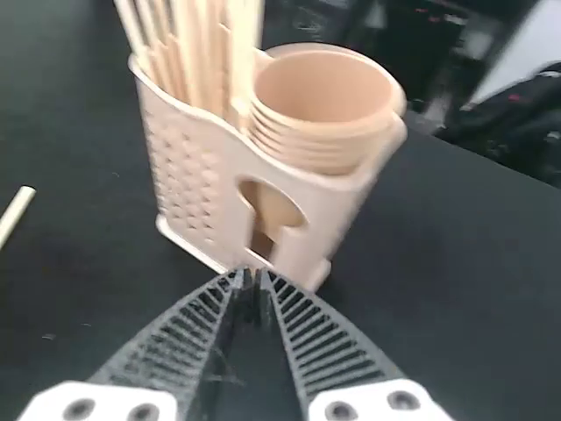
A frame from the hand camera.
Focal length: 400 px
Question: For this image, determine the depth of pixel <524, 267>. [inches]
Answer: About 13.5 inches.

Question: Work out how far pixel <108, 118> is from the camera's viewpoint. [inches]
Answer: About 15.0 inches.

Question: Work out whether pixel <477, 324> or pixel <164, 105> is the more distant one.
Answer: Pixel <477, 324>.

